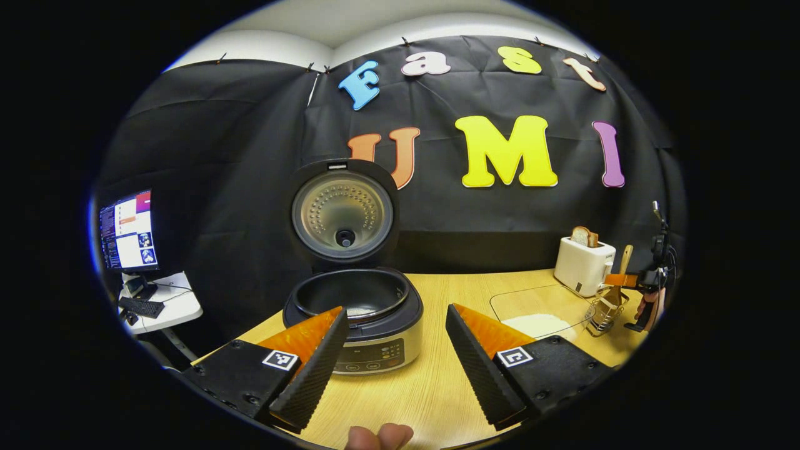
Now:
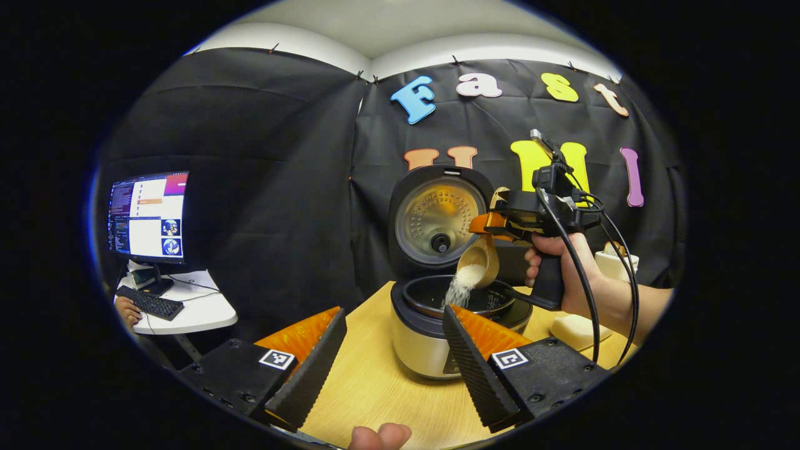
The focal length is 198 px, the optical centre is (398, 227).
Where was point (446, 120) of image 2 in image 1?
[390, 102]
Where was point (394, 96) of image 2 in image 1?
[341, 84]
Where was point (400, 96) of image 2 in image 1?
[347, 83]
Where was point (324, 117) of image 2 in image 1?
[273, 114]
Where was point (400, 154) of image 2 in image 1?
[344, 141]
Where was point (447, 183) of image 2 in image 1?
[337, 177]
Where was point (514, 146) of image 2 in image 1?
[459, 123]
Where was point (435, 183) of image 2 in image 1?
[325, 178]
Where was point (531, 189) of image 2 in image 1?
[478, 166]
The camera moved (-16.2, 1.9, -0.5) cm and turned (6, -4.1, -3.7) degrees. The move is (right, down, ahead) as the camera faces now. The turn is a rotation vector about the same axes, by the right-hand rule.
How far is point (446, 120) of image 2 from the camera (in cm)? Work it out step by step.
Same point in image 1: (390, 102)
Lens distortion: too large to triangulate
Estimated depth ≈ 74.8 cm
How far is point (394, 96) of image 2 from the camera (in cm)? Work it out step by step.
Same point in image 1: (341, 84)
Lens distortion: too large to triangulate
Estimated depth ≈ 85.8 cm
